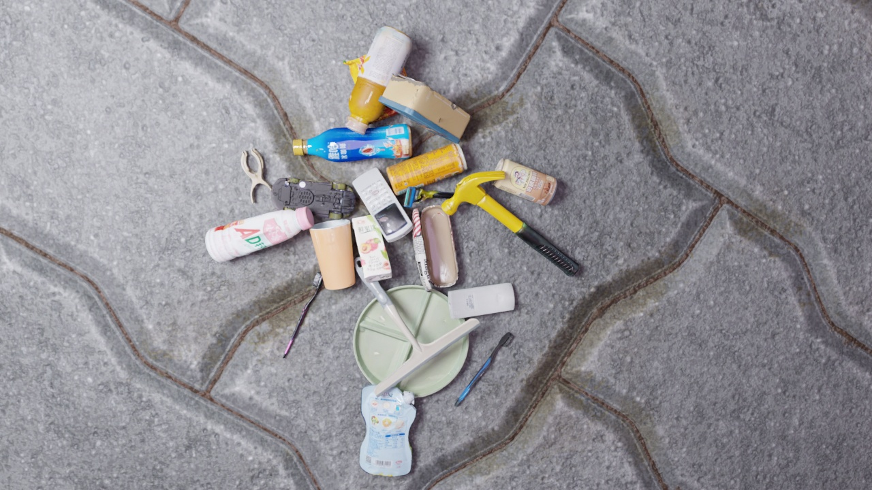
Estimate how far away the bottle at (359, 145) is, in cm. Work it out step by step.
Edges: (292, 147), (412, 140)
Physical span across the line of sight: about 22.2 cm
Span in the image = sqrt((412 - 292)^2 + (147 - 140)^2) = 120 px
Focal length: about 630 px
Depth = focal length * physical span / span in the image = 630 * 22.2 / 120 = 116.5 cm
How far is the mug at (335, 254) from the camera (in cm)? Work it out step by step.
Edges: (329, 219), (336, 290)
Physical span across the line of sight: about 13.4 cm
Span in the image = sqrt((336 - 329)^2 + (290 - 219)^2) = 71 px
Depth = focal length * physical span / span in the image = 630 * 13.4 / 71 = 118.9 cm
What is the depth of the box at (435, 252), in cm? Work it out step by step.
Edges: (427, 206), (441, 288)
Physical span across the line of sight: about 15.8 cm
Span in the image = sqrt((441 - 427)^2 + (288 - 206)^2) = 83 px
Depth = focal length * physical span / span in the image = 630 * 15.8 / 83 = 119.9 cm
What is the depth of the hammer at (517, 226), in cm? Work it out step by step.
Edges: (443, 201), (579, 270)
Physical span across the line of sight: about 29.3 cm
Span in the image = sqrt((579 - 443)^2 + (270 - 201)^2) = 153 px
Depth = focal length * physical span / span in the image = 630 * 29.3 / 153 = 120.6 cm
